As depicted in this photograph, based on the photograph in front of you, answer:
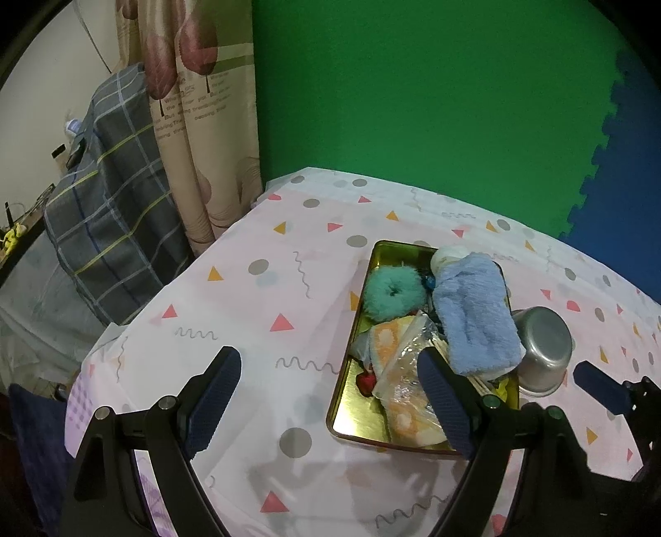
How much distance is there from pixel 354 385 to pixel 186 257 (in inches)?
28.49

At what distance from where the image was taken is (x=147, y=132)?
0.483 metres

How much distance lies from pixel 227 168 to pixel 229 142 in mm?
57

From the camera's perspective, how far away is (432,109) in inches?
14.67

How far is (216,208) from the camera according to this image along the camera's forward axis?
476 millimetres

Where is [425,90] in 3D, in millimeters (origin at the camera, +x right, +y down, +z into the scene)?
(179, -353, 351)

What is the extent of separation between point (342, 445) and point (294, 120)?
0.640 meters

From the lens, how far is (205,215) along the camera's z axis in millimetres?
486

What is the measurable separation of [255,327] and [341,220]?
0.234m

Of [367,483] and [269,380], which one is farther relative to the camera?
[269,380]

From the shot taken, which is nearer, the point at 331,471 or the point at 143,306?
the point at 331,471

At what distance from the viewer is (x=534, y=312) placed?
0.240 m

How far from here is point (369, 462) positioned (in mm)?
194

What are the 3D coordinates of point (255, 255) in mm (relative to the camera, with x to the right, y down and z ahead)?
(-115, -38, 384)

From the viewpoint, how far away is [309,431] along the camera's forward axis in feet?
0.715

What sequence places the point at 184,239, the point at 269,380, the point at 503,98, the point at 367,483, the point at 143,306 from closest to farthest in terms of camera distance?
the point at 367,483 < the point at 269,380 < the point at 503,98 < the point at 143,306 < the point at 184,239

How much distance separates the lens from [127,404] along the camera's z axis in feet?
0.715
